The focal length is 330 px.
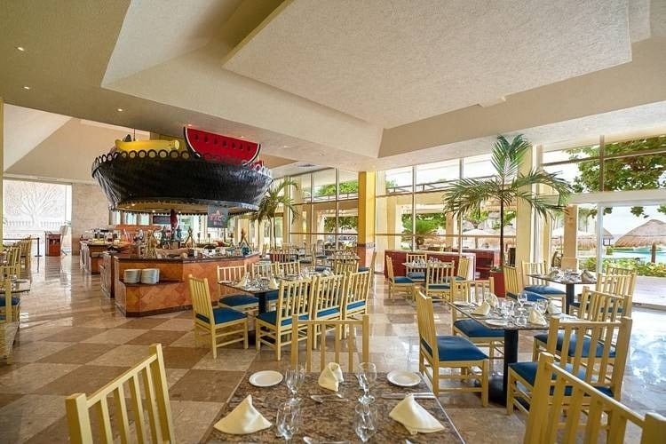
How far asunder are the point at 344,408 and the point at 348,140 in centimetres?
679

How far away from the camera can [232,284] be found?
15.0 ft

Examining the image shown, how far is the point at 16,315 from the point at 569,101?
8794 mm

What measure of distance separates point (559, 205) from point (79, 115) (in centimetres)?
861

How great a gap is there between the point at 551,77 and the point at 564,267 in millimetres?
4673

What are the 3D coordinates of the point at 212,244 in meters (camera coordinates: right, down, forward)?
(-3.70, 0.70, 10.17)

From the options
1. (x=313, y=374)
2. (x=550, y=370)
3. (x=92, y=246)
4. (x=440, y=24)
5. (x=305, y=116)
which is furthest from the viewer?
(x=92, y=246)

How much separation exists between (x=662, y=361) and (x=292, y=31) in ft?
19.1

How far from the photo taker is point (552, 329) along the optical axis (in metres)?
2.26

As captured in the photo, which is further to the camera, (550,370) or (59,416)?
(59,416)

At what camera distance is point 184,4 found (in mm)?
3533

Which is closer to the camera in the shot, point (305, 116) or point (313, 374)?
point (313, 374)

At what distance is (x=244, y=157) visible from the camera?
666 cm

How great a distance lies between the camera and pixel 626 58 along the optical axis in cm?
432

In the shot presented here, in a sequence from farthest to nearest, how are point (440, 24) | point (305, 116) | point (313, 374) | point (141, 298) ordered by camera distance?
point (305, 116) → point (141, 298) → point (440, 24) → point (313, 374)

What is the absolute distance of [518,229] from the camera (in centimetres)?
760

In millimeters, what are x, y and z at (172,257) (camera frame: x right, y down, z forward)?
(-3077, 690, 6348)

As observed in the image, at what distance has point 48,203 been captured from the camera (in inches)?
634

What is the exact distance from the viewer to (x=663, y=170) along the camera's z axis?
645cm

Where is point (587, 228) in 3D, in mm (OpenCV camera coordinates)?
(5723, 150, 7438)

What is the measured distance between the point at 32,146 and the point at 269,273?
12.2m

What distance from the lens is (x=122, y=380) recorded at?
50.0 inches

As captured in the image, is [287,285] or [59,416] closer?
[59,416]
